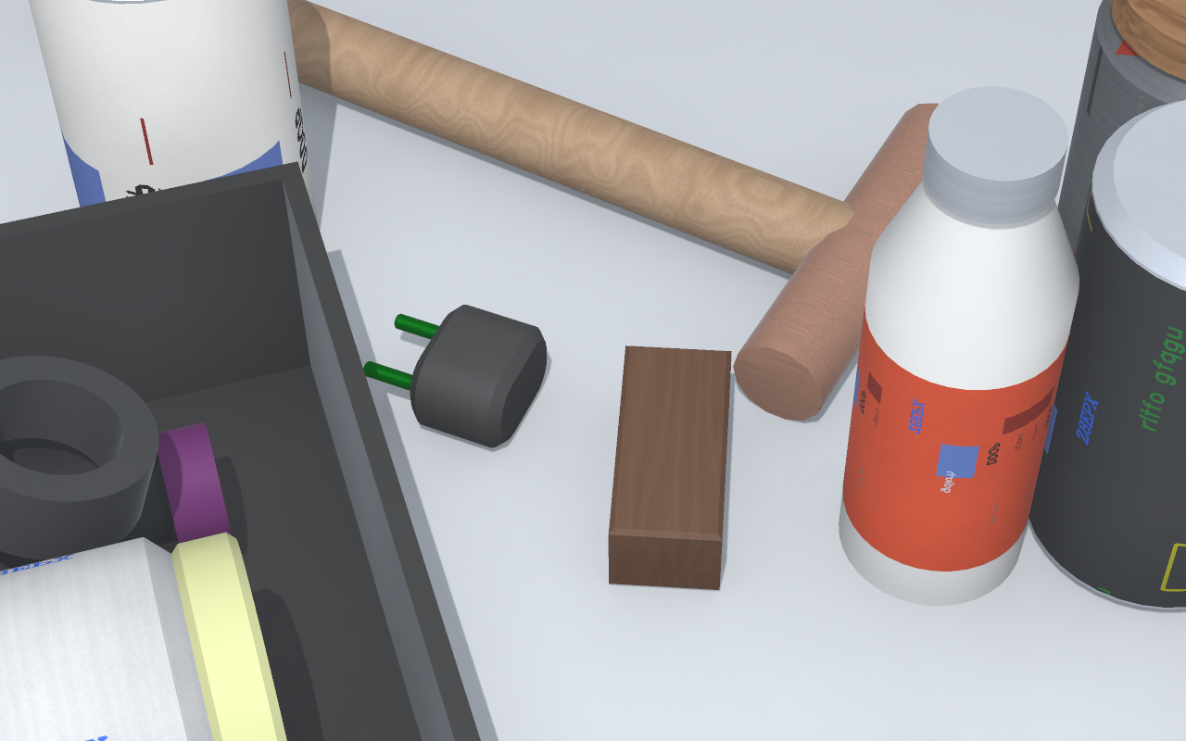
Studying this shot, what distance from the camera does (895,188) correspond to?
0.65 metres

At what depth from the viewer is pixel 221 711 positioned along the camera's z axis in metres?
0.48

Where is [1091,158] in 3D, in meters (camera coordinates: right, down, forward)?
(0.135, -0.057, 0.618)

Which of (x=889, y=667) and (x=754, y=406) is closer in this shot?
(x=889, y=667)

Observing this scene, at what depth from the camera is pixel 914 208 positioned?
20.07 inches

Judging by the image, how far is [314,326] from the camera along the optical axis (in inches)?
23.19

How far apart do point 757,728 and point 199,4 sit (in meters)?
0.23

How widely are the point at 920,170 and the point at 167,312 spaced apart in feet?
0.71

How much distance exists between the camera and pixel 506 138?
674 millimetres

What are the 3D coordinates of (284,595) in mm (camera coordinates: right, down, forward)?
(-79, 58, 584)

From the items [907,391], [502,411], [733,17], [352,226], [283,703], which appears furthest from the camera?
[733,17]

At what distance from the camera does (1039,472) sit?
582 millimetres

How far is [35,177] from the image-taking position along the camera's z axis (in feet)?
2.27

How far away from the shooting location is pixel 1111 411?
1.758ft

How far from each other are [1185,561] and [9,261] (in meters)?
0.30

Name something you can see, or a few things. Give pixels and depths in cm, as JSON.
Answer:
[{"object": "charger", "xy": [471, 373], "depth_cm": 60.4}, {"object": "bottle", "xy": [961, 354], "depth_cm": 51.2}]

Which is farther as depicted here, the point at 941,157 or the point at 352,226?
the point at 352,226

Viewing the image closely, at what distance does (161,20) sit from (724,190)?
17.0 cm
